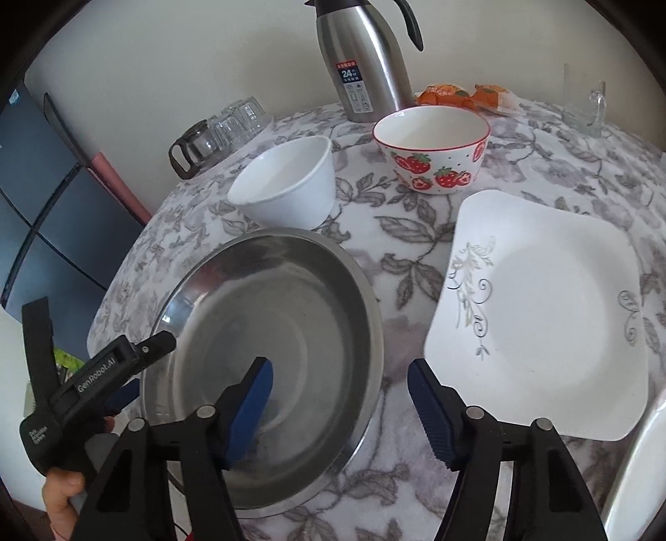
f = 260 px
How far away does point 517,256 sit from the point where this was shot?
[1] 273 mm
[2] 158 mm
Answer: 2
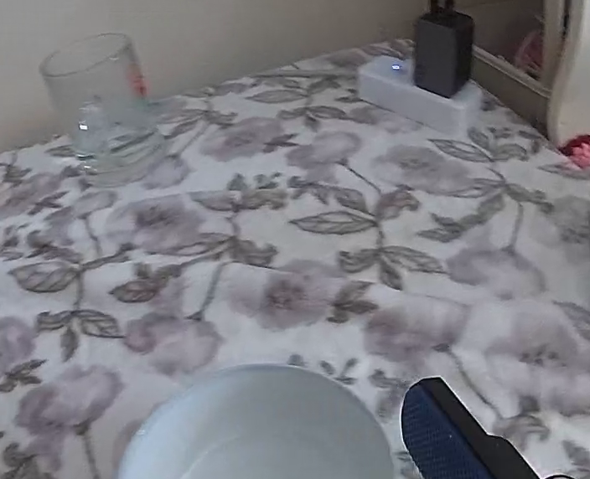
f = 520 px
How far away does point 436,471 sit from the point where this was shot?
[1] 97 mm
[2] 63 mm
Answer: 1
